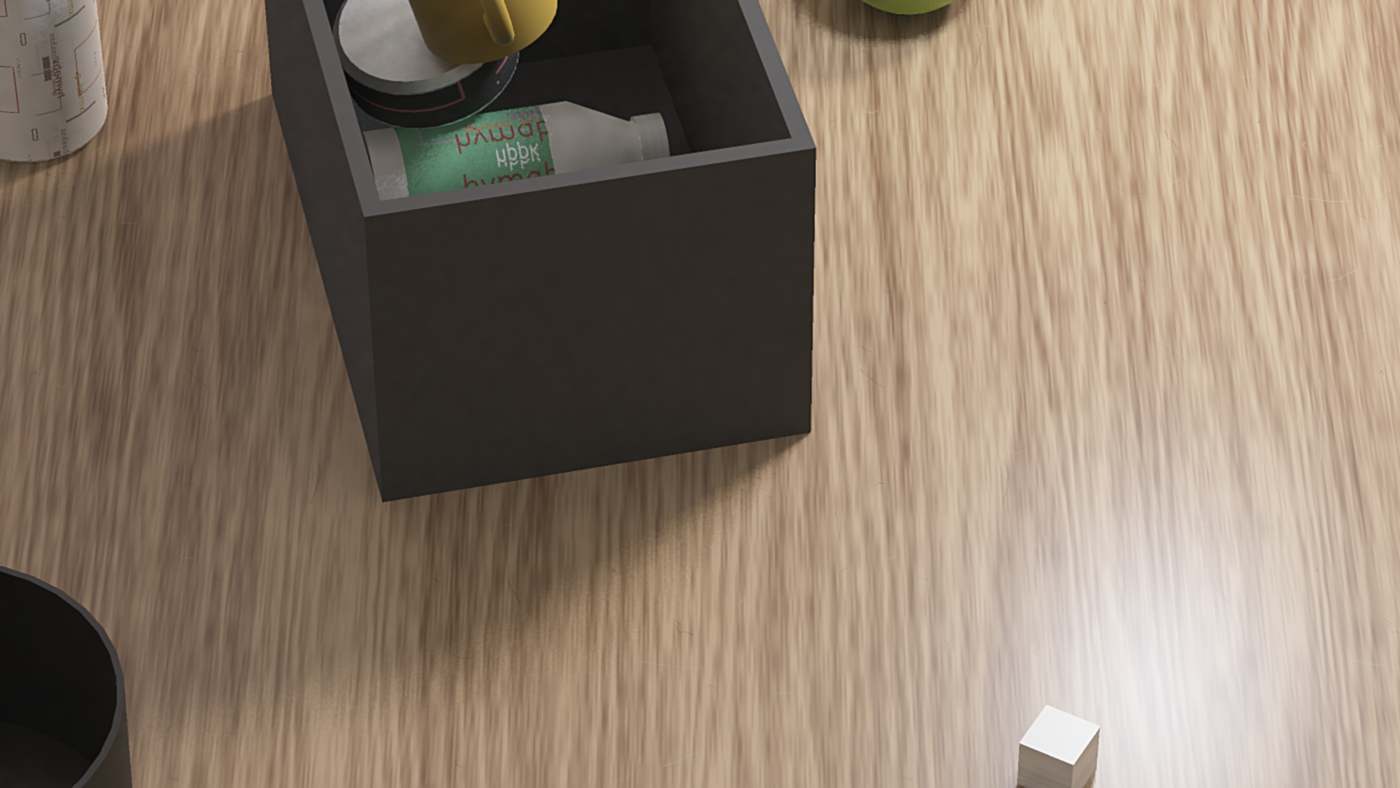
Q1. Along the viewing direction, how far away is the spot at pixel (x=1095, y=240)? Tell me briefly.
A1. The spot at pixel (x=1095, y=240) sits about 2.34 m away.

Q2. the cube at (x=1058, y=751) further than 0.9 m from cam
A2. yes

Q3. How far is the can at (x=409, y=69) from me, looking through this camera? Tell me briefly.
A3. Approximately 2.29 m.

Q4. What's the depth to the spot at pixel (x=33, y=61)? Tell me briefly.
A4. It's roughly 2.34 m from the lens.

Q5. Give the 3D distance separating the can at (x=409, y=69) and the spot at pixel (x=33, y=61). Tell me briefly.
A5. Straight line: 0.19 m.

